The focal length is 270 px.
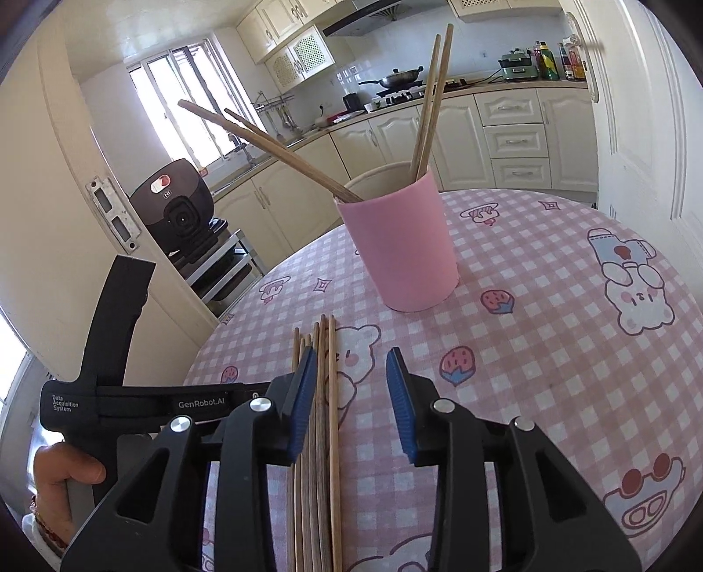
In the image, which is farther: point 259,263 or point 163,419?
point 259,263

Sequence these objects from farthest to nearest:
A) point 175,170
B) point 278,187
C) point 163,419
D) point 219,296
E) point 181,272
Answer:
point 278,187, point 219,296, point 181,272, point 175,170, point 163,419

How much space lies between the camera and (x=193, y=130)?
1703mm

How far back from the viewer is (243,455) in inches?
2.13

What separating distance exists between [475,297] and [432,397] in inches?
5.87

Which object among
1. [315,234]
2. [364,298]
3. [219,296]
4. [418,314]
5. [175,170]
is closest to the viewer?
[418,314]

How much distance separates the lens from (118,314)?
0.349 feet

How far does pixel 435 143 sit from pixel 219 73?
2063 millimetres

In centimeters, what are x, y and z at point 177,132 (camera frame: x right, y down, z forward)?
(-138.9, -123.3, 158.8)

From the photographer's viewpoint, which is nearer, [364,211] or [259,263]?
[364,211]

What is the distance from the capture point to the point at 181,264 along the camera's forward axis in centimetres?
78.2

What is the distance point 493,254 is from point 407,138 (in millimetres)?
1768

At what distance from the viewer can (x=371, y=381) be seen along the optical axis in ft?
0.643

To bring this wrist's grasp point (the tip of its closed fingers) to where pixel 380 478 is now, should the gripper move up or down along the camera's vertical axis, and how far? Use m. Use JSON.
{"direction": "down", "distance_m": 0.081}

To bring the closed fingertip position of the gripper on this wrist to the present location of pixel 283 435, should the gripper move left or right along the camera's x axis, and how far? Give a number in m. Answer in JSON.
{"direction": "left", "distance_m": 0.020}

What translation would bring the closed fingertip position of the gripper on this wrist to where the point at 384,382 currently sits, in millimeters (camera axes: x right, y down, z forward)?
(24, 34, 61)

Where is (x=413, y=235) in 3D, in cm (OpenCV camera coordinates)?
(4.5, -3.6, 18.6)

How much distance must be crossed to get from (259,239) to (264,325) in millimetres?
1450

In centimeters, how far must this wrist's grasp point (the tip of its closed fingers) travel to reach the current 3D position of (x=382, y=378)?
7.5

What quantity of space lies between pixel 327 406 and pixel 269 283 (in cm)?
23.8

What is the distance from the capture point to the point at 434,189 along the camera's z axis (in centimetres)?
18.2

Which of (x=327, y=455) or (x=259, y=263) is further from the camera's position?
(x=259, y=263)

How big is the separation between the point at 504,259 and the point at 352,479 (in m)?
0.226

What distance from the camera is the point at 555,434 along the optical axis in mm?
105

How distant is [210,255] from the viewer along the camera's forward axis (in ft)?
2.733

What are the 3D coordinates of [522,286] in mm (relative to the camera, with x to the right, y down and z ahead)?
(145, 0, 197)

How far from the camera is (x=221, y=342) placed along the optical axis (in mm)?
319
